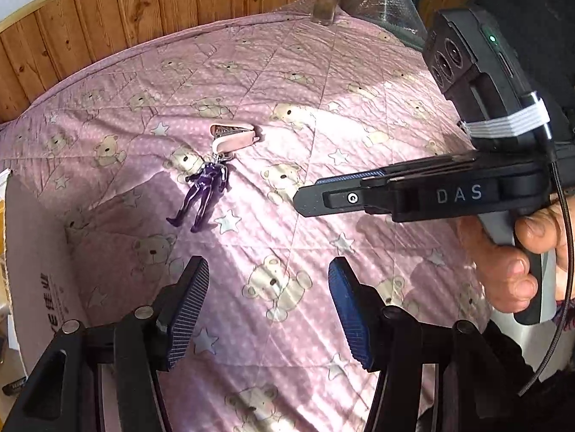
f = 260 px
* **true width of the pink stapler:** 5.5 centimeters
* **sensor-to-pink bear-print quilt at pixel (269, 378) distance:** 19.5 centimeters
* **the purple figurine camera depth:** 30.1 centimeters
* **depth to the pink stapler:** 32.9 centimeters
